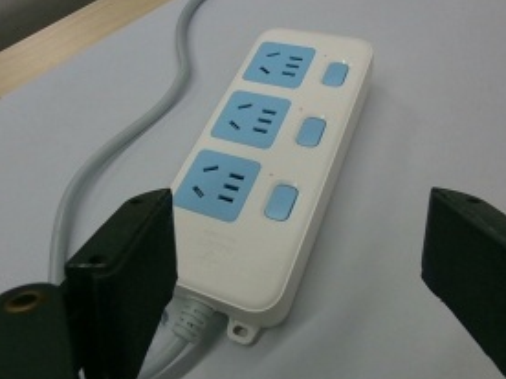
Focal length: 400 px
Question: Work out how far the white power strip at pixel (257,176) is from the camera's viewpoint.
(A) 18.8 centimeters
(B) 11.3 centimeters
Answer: A

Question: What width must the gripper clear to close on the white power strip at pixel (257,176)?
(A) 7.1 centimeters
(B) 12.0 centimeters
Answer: A

